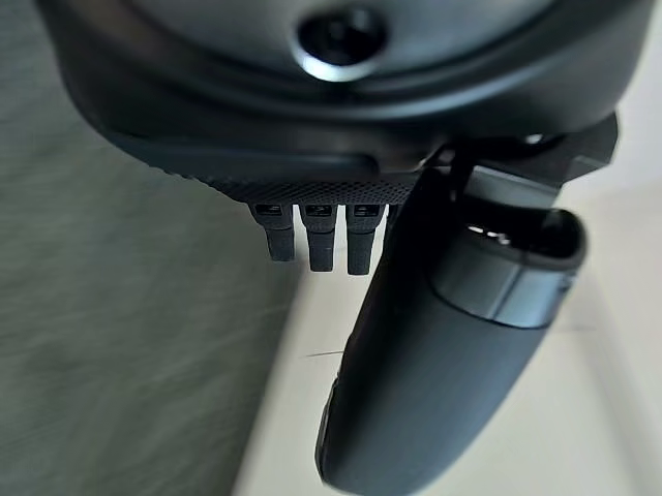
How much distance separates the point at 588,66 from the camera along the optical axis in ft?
0.143

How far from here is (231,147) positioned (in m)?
0.055

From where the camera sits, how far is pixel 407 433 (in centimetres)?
8.1

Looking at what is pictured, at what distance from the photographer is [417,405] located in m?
0.076

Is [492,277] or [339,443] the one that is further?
[339,443]

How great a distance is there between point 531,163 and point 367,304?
0.046m

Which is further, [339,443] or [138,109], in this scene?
[339,443]

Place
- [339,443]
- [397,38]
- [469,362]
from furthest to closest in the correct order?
[339,443], [469,362], [397,38]

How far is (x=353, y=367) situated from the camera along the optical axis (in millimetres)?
83

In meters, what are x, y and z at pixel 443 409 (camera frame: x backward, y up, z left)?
(-0.076, -0.036, -0.023)

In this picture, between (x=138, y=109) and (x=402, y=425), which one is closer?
(x=138, y=109)

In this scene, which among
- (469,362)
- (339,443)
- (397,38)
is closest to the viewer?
(397,38)

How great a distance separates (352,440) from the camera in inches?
3.42

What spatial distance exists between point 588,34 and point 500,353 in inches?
2.19

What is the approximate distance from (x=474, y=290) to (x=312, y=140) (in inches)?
1.60

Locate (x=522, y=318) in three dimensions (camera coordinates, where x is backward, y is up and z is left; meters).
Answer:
(-0.061, -0.011, -0.035)

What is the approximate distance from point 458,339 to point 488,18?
5.5 cm

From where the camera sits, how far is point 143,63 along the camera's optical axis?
0.151 feet

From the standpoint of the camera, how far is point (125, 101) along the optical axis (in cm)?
5.1

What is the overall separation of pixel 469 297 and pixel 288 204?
71 mm

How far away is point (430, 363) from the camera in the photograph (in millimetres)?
71

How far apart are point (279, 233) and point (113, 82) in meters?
0.099

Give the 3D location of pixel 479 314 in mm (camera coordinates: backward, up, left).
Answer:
(-62, -11, -26)
